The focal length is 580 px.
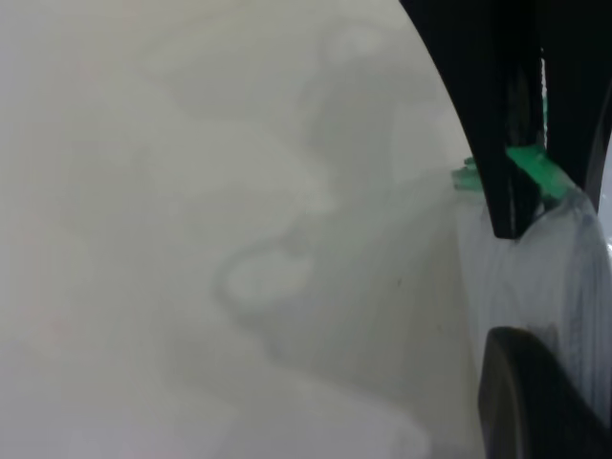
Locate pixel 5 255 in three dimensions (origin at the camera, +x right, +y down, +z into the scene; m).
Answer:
(-0.186, 0.012, 0.359)

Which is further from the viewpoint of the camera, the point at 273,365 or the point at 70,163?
the point at 70,163

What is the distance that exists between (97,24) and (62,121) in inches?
3.90

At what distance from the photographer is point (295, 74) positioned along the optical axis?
403mm

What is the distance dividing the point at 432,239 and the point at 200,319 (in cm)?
13.5

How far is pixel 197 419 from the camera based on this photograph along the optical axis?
0.29 metres

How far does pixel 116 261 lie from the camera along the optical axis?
1.137ft

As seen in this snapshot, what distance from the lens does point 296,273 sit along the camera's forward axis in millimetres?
324

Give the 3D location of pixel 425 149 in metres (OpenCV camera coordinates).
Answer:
(0.068, -0.053, 0.354)

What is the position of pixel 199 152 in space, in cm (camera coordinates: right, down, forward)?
(-7.3, -5.5, 38.0)

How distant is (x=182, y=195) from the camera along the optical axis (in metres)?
0.36

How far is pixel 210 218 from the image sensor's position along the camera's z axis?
0.35 metres

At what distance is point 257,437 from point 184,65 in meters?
0.27

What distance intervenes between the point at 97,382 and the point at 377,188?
0.614 ft

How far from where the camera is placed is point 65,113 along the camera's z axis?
414 millimetres

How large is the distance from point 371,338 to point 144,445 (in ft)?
0.40

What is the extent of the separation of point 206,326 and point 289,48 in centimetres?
21.2

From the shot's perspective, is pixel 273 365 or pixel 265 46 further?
pixel 265 46

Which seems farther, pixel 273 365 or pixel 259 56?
pixel 259 56

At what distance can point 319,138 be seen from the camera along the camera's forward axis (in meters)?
0.37

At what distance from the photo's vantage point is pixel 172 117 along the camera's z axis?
1.311ft
